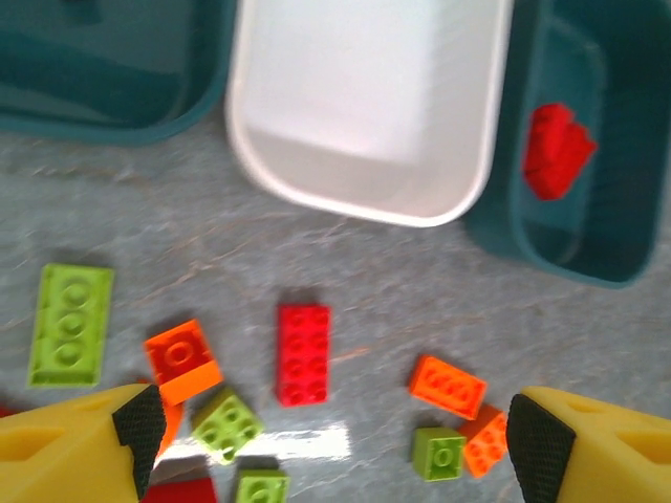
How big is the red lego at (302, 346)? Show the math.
Physical size: about 6.2 cm
Edges: (301, 405), (304, 307)
Size in the image = sqrt((304 - 301)^2 + (405 - 307)^2) = 98 px
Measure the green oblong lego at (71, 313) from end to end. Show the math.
Physical size: about 6.4 cm
Edges: (62, 386), (78, 266)
Size in the image = sqrt((78 - 62)^2 + (386 - 266)^2) = 121 px
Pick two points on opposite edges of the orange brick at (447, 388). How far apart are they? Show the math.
Physical size: about 3.2 cm
Edges: (439, 406), (456, 368)
Size in the image = sqrt((456 - 439)^2 + (406 - 368)^2) = 42 px
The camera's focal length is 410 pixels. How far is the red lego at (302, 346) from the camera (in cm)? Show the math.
Depth = focal length * physical size / size in the image = 410 * 6.2 / 98 = 25.9 cm
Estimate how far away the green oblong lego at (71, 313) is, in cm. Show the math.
Depth = focal length * physical size / size in the image = 410 * 6.4 / 121 = 21.7 cm
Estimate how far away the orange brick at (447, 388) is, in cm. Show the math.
Depth = focal length * physical size / size in the image = 410 * 3.2 / 42 = 31.2 cm
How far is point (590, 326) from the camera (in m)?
0.40
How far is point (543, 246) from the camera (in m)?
0.37
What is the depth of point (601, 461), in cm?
6.3
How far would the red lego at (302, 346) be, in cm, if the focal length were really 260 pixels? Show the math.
Depth = focal length * physical size / size in the image = 260 * 6.2 / 98 = 16.4 cm
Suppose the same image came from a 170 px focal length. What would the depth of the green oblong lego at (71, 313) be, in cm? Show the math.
Depth = focal length * physical size / size in the image = 170 * 6.4 / 121 = 9.0 cm
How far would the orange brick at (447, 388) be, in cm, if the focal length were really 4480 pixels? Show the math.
Depth = focal length * physical size / size in the image = 4480 * 3.2 / 42 = 341.3 cm
